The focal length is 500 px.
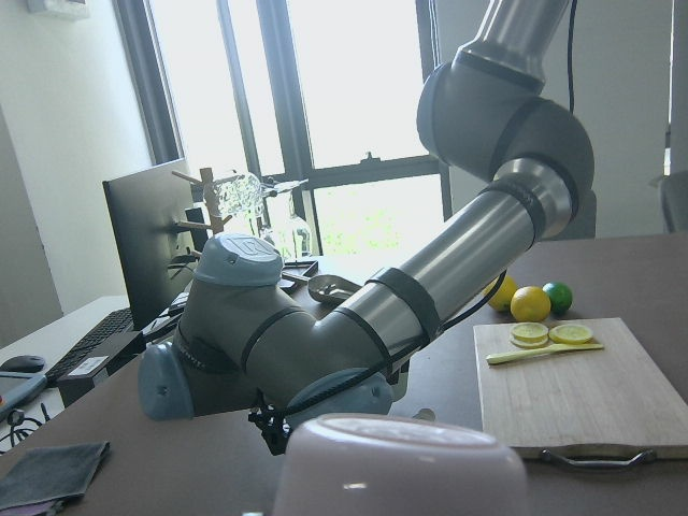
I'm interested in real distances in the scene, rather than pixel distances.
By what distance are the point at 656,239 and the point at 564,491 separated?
93.8 centimetres

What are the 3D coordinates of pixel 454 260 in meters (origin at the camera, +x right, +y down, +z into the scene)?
(0.096, 0.000, 0.438)

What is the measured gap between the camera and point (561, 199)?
1.566 ft

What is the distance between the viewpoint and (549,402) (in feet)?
2.086

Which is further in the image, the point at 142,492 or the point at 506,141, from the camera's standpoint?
the point at 142,492

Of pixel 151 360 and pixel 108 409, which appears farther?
pixel 108 409

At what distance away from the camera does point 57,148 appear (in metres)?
2.368

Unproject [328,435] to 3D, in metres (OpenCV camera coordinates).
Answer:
(-0.007, 0.077, 0.220)

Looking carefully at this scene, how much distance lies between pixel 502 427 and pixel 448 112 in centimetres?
37.5

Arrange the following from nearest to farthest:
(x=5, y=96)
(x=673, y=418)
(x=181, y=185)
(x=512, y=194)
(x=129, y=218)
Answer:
(x=512, y=194)
(x=673, y=418)
(x=129, y=218)
(x=181, y=185)
(x=5, y=96)

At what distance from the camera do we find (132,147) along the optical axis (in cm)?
293.9

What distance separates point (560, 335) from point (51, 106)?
2474mm

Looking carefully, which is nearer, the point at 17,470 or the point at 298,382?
the point at 298,382

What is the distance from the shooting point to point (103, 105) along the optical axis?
270.6 cm

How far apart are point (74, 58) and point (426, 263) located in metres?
2.719

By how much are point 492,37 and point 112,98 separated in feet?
9.061

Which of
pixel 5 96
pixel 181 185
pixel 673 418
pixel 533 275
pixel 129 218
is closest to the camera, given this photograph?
pixel 673 418

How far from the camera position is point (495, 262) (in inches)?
17.73

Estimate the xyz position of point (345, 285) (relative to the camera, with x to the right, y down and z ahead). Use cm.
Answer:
(0.3, 5.7, 115.6)

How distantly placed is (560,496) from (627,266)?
0.734m

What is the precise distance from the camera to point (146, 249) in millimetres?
1112

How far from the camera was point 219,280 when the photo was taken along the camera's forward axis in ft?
1.470

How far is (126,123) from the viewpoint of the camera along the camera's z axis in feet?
9.500
